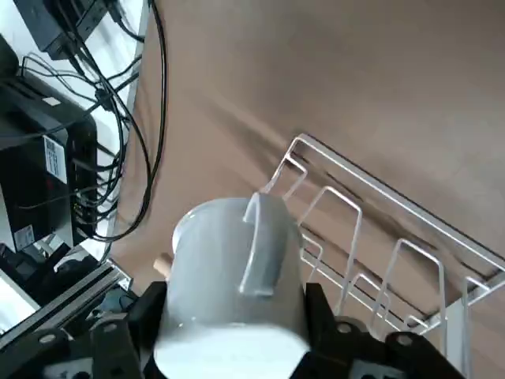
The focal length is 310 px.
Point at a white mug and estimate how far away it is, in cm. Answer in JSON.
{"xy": [233, 323], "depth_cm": 10.9}
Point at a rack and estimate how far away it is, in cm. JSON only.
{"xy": [453, 317], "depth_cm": 30.3}
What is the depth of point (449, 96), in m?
0.236
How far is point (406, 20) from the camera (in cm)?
22.9
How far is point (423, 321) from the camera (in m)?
0.331
